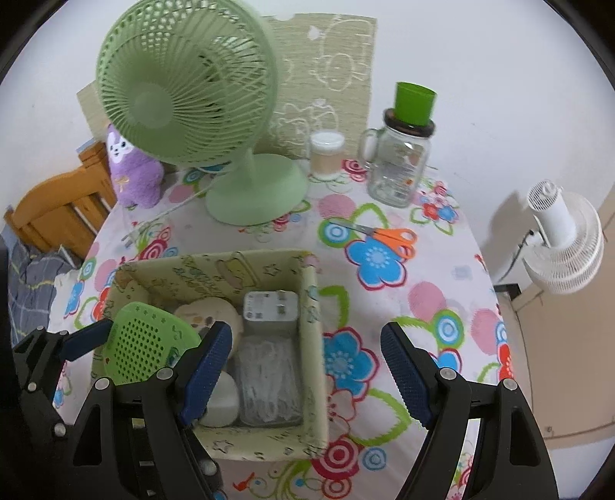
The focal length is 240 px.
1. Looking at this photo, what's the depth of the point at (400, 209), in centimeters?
34cm
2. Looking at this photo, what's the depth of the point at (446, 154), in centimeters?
40cm
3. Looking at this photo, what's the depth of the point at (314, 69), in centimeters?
29cm
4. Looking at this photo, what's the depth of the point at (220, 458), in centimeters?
10cm
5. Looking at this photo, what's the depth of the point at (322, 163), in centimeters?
36cm
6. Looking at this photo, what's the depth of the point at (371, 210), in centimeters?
34cm
